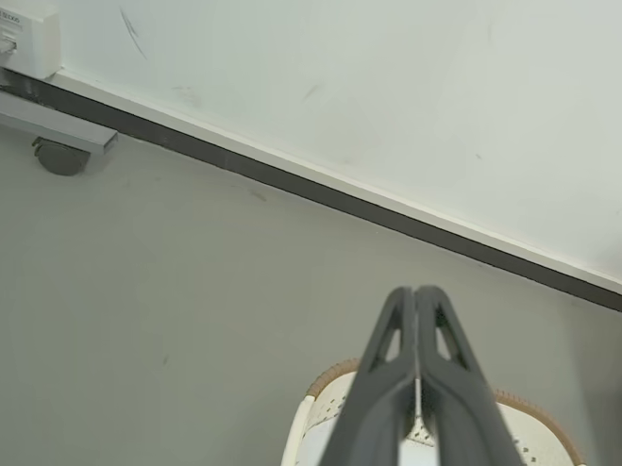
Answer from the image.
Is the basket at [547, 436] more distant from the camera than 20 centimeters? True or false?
true
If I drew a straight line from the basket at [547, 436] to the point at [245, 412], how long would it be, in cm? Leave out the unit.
33.4
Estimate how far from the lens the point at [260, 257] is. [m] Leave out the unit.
0.718
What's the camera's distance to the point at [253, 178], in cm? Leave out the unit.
84.3
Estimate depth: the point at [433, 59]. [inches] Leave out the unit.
25.5
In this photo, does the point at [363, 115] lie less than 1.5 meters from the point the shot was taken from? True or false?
true
